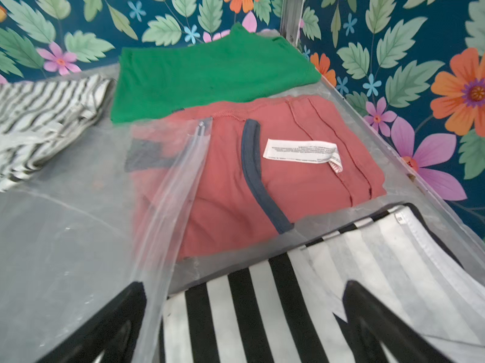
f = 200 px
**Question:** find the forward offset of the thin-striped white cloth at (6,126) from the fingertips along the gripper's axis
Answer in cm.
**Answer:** About 23 centimeters, forward only.

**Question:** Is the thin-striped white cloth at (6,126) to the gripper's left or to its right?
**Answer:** For the thin-striped white cloth at (6,126), it's left.

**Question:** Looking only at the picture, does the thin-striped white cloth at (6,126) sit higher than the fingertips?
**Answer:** Yes.

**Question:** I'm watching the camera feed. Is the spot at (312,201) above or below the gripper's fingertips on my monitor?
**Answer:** The spot at (312,201) appears above the gripper's fingertips in the image.

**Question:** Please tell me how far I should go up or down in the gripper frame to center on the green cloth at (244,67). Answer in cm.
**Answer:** Shift 9 centimeters up.

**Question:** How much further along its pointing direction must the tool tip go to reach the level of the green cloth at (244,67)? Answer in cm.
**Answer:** That'd be 30 centimeters.

